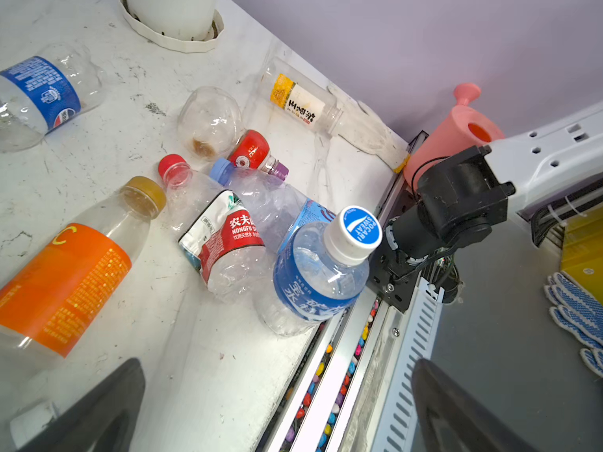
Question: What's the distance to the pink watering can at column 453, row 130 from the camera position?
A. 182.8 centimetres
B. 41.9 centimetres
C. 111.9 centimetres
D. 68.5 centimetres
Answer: B

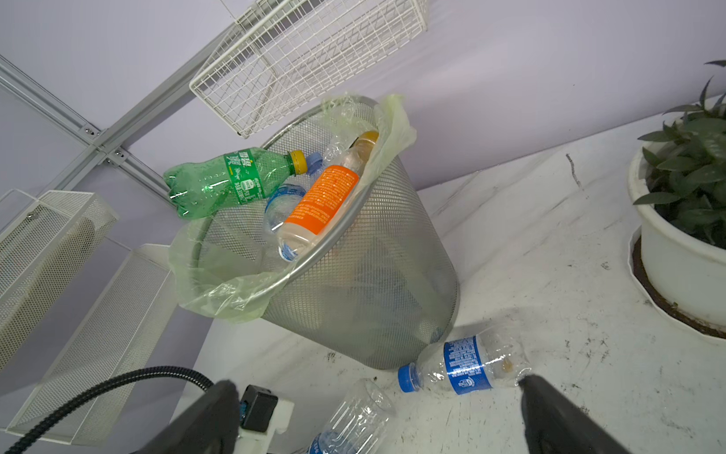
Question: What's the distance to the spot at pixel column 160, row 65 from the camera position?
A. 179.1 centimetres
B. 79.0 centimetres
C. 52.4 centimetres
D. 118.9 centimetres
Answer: C

